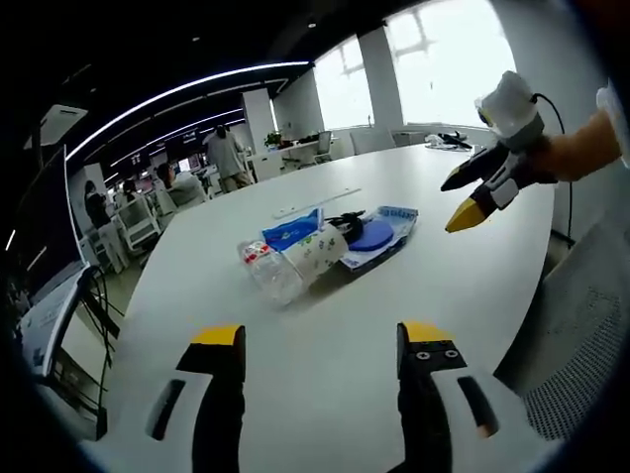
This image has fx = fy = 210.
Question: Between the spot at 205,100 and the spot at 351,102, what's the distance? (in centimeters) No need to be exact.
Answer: Straight line: 380 centimeters.

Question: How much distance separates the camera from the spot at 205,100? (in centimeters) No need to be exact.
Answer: It's about 410 centimeters away.

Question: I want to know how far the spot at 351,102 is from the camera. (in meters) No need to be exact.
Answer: I'd estimate 3.38 meters.

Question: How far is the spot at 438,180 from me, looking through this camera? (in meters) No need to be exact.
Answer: It's about 0.62 meters away.

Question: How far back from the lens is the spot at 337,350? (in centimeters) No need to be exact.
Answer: Around 21 centimeters.

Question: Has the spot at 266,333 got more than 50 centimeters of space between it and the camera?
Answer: no

